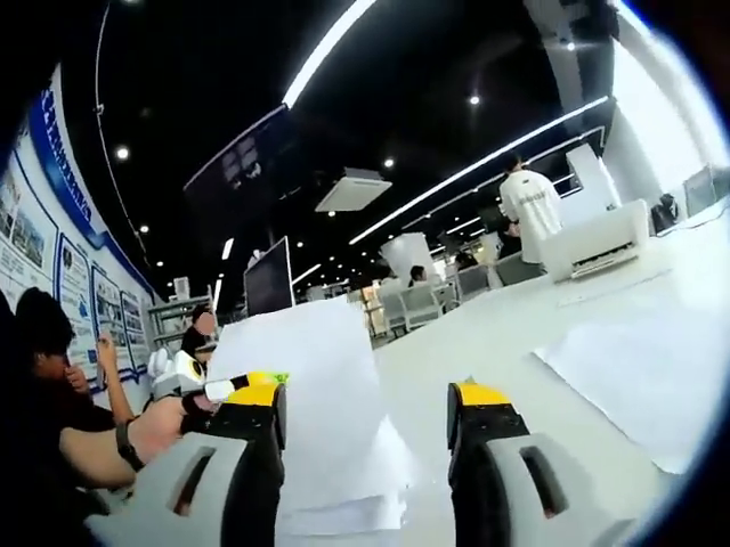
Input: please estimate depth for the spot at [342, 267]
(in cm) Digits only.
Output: 565
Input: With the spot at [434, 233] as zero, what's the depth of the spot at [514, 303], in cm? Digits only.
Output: -534
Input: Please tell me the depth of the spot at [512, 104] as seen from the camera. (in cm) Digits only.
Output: 230
